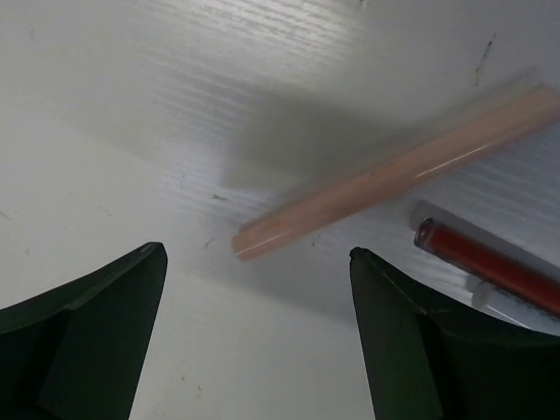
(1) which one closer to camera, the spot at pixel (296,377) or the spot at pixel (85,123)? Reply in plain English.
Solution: It's the spot at pixel (85,123).
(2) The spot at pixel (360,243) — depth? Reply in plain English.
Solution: Roughly 17.1 cm.
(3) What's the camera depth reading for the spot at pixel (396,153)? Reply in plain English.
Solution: 15.1 cm.
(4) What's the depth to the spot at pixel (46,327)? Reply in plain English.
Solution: Somewhere near 7.4 cm.
